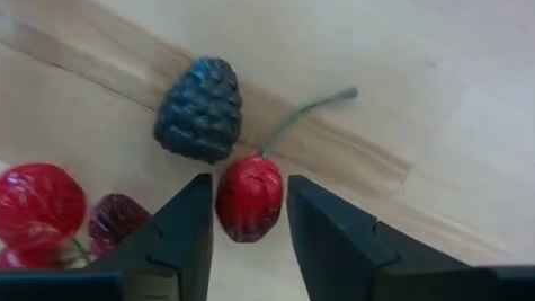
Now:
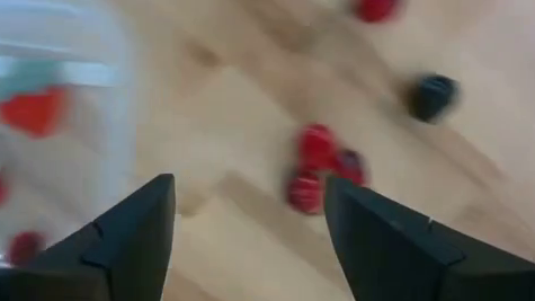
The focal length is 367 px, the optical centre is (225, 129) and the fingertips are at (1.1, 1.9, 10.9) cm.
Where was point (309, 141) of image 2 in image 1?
[0, 203]
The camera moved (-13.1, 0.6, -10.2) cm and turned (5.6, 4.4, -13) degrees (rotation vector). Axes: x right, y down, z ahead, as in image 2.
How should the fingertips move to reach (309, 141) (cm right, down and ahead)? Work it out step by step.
In image 1: (0, 203)
Lens distortion: small
With the camera's turn undone = (0, 203) rotated by (-5.6, -4.4, 13) degrees = (-62, 186)
Shift in x = -62 - 309 = -371 px
Pixels from centre = -62 - 225 = -287 px
Depth = (focal length * move right - pixels from centre * move ahead) / shift = (367 * (-13.1) - (-287) * (-10.2)) / (-371) = (-4807.7 - 2927.4) / (-371) = -7735.1 / (-371) = 20.8 cm
Right of the camera = (x - centre x) * depth / focal length = (309 - 225) * 20.8 / 367 = 4.8 cm
Down from the camera = (y - centre y) * depth / focal length = (141 - 129) * 20.8 / 367 = 0.7 cm
Offset = (right, down, depth) - fingertips = (4.8, 0.7, 20.8) - (1.1, 1.9, 10.9) = (3.7, -1.2, 9.9) cm
Between the fingers? no
